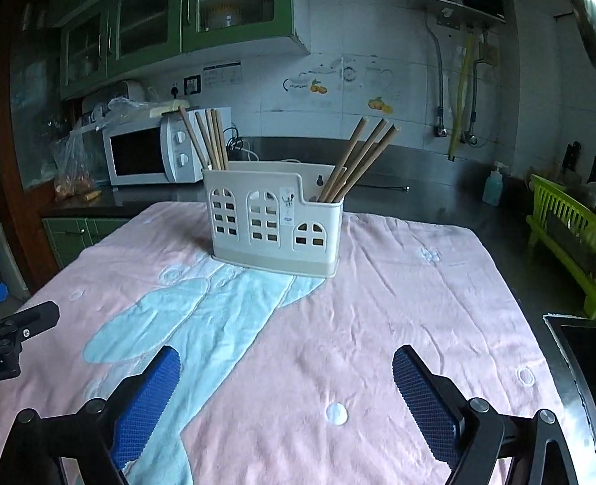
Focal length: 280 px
Operator: Need depth of the spot at pixel column 182, row 351 from the camera.
Robot: 26.0 cm
Operator: Check if the spot at pixel column 102, row 418 is closer to camera than the spot at pixel column 492, row 253.
Robot: yes
Operator: What's the range from the camera to the spot at pixel column 196, row 450?
Robot: 16.6 cm
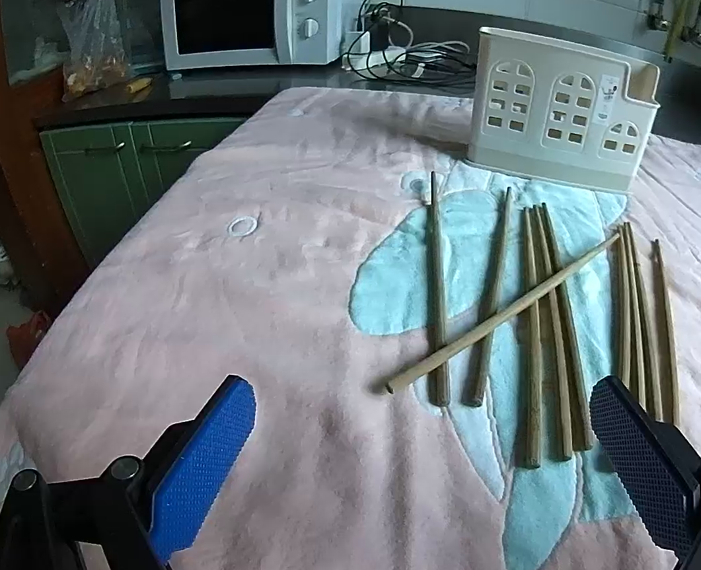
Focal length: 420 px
Operator: Need depth of the spot at pixel column 440, row 187 from the camera.
Robot: 37.5 cm
Operator: Check if the spot at pixel column 189, row 69 is closer to camera than the spot at pixel column 653, row 80.
Robot: no
Operator: What's the range from the camera to the spot at pixel column 434, row 406?
Robot: 21.1 cm
